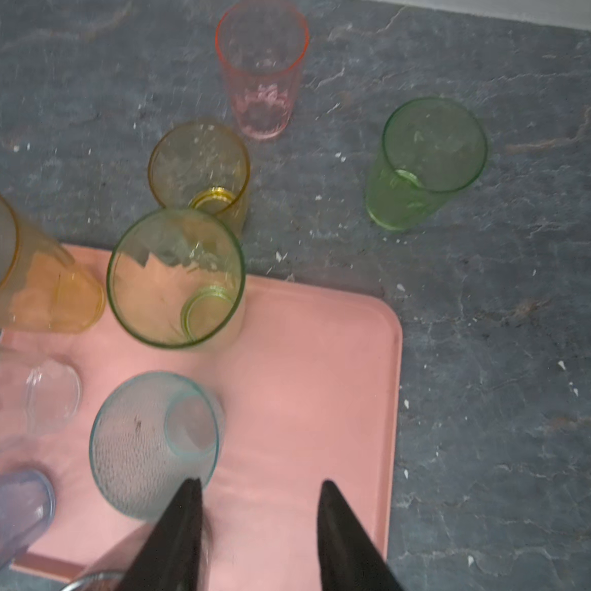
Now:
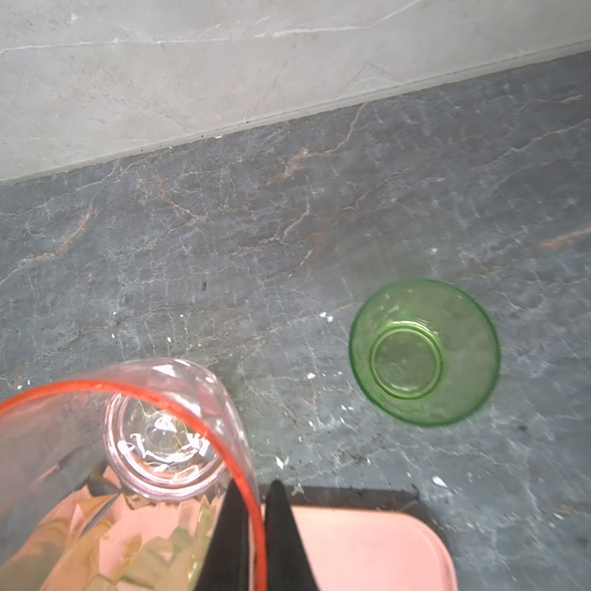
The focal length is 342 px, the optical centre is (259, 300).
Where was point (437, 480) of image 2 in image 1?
[399, 286]
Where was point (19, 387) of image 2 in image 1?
[15, 148]
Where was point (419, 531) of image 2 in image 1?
[382, 315]
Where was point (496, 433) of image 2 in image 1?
[447, 262]
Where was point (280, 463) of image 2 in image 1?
[279, 257]
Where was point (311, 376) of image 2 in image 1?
[318, 198]
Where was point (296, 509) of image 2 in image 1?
[289, 285]
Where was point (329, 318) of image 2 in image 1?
[342, 159]
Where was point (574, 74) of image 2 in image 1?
[555, 40]
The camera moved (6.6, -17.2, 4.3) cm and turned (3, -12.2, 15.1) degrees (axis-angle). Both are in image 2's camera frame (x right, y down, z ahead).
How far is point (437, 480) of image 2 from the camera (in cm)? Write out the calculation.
Match in image 1: (399, 286)
Lens distortion: small, but non-square pixels can throw off triangulation
Depth by eye ≈ 26.3 cm
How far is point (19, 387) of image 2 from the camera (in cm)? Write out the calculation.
Match in image 1: (15, 148)
Lens distortion: small, but non-square pixels can throw off triangulation
Depth by eye ≈ 40.8 cm
